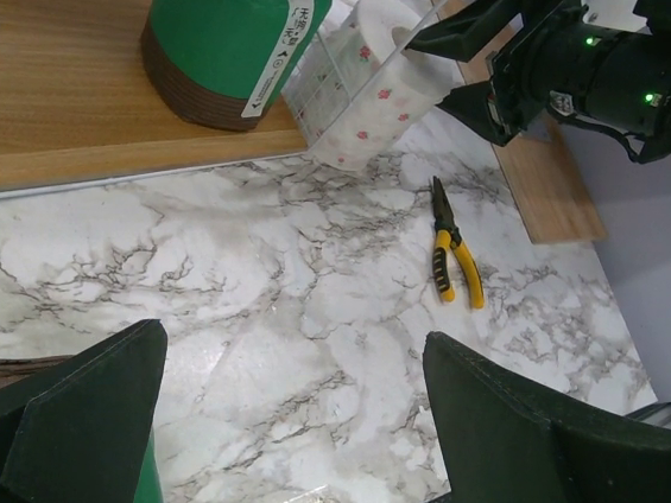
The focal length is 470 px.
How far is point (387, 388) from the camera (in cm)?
40.3
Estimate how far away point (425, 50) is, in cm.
37.7
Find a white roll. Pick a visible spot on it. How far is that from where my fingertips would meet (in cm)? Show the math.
Where the fingertips would meet: pixel (288, 344), depth ~ 14.9 cm
White roll: pixel (412, 83), depth ~ 37.7 cm
Forward = object depth - fingertip depth = 37.7 - 14.9 = 22.8 cm
Right of the fingertips ~ 9.1 cm
Down from the fingertips ~ -18.3 cm
Total distance = sqrt(forward**2 + right**2 + down**2) = sqrt(22.8**2 + 9.1**2 + (-18.3)**2) = 30.6 cm
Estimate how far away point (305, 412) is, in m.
0.351
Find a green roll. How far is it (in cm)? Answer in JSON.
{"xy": [225, 51], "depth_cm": 31.5}
